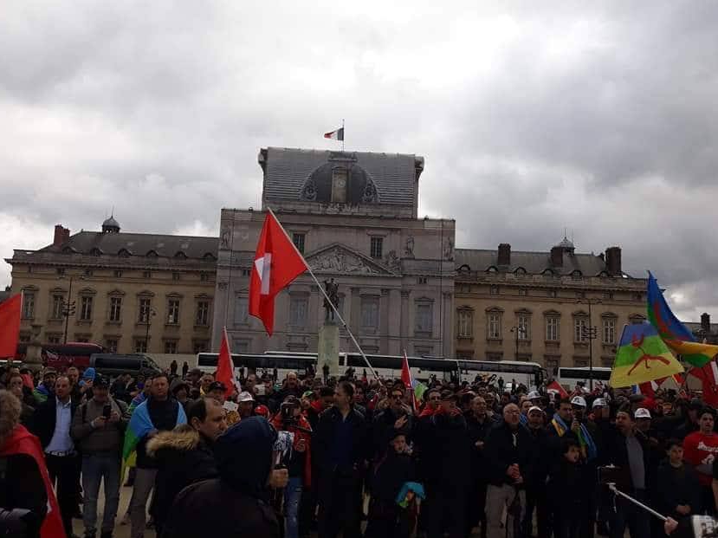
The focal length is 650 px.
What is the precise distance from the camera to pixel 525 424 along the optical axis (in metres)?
9.16

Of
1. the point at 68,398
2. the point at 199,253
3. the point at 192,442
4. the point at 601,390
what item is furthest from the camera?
the point at 199,253

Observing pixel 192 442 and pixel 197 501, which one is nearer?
pixel 197 501

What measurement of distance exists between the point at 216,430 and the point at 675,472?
5.76 meters

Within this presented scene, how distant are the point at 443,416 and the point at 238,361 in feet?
108

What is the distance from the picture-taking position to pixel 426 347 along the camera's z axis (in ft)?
187

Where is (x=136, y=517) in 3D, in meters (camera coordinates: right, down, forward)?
(-2.65, 2.95, 7.72)

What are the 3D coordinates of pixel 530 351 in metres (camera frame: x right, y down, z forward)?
(16.35, 7.84, 62.24)

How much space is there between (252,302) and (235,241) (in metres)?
46.8

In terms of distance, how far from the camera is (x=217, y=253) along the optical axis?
63384mm

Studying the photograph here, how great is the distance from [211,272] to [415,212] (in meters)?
20.5

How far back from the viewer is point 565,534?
26.9ft

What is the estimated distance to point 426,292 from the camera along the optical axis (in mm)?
58366

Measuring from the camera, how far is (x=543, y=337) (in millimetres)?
62649

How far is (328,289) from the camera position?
37.0 metres

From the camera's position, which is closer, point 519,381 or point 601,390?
point 601,390

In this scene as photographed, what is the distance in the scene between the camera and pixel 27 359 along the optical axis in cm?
2781

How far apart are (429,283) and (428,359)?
17769mm

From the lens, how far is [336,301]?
44445 millimetres

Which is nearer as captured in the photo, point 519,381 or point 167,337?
point 519,381

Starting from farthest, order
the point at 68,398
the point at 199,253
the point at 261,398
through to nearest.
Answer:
the point at 199,253, the point at 261,398, the point at 68,398

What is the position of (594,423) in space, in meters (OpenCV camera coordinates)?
(3.46, 2.27, 9.61)

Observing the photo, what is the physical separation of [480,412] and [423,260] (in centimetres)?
4954
